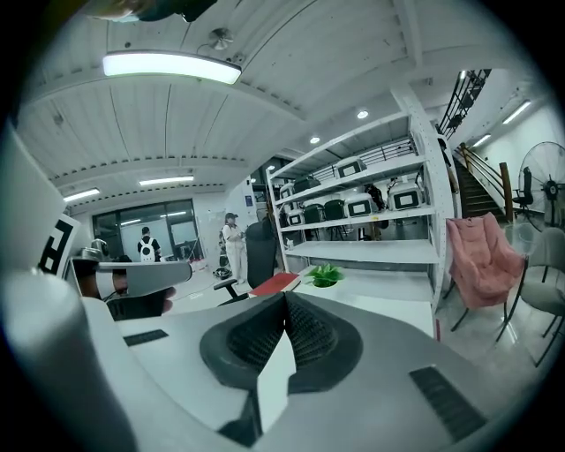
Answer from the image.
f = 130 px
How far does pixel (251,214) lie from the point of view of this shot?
549.6 cm.
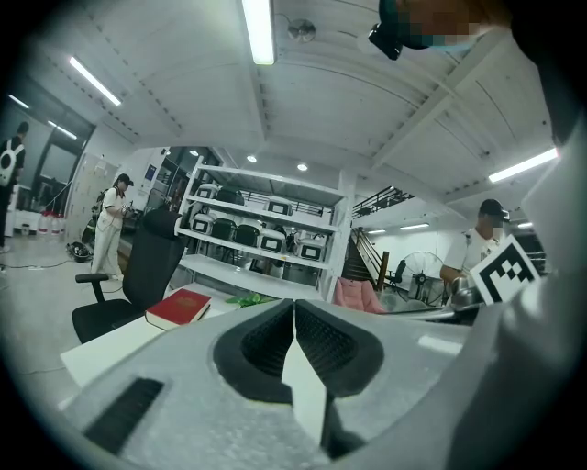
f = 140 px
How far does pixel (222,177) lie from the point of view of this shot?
177.8 cm.
